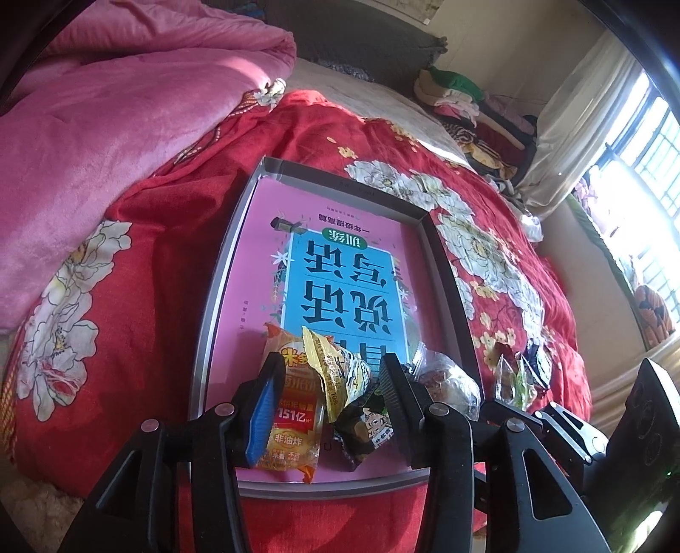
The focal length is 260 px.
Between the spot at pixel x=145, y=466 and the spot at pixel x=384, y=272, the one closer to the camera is the spot at pixel x=145, y=466.
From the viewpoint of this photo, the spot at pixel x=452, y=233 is 375 millimeters away.
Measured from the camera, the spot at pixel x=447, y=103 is 1223 millimeters away.
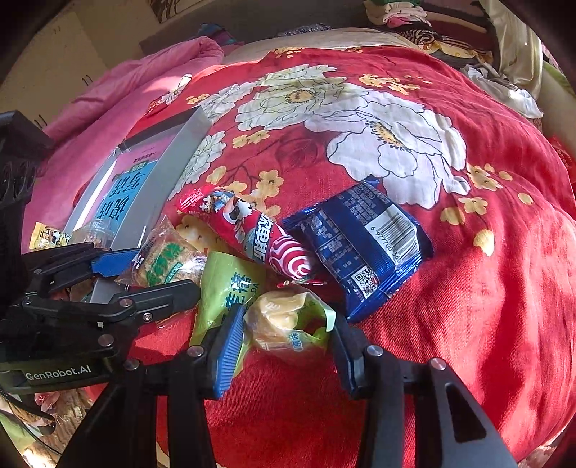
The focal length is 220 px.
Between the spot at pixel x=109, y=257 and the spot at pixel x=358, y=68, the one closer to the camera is the spot at pixel x=109, y=257.
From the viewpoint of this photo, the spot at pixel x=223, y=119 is 254 millimeters away.
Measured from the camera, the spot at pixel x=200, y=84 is 415 millimeters away.
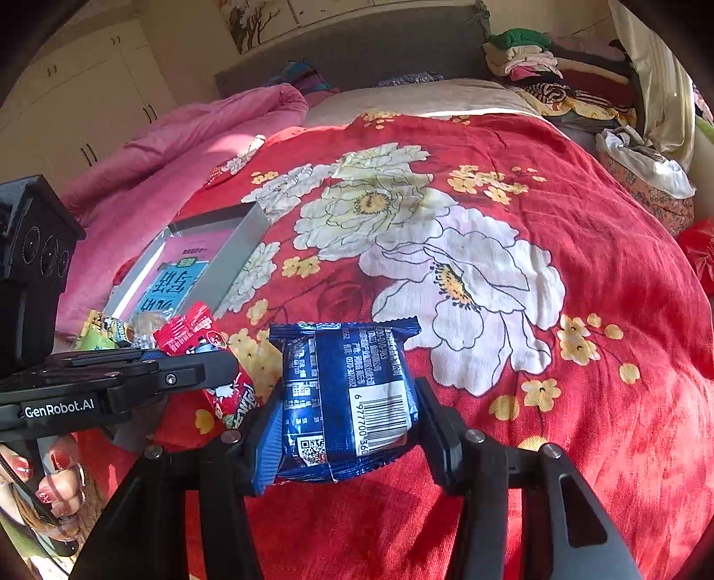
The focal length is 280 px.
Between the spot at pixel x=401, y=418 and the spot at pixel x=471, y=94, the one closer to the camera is the spot at pixel x=401, y=418.
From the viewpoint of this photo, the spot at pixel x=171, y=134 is 576 millimeters away.
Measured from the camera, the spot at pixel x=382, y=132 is 428 millimeters away.
